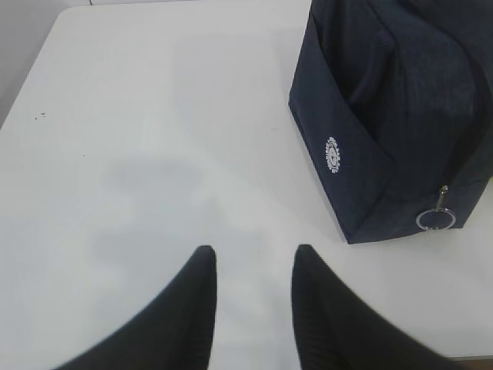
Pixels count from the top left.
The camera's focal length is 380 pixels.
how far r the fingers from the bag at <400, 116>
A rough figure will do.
~17 centimetres.
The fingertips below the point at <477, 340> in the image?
No.
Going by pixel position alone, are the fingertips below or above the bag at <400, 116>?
Below.
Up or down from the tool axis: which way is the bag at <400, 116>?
Up.
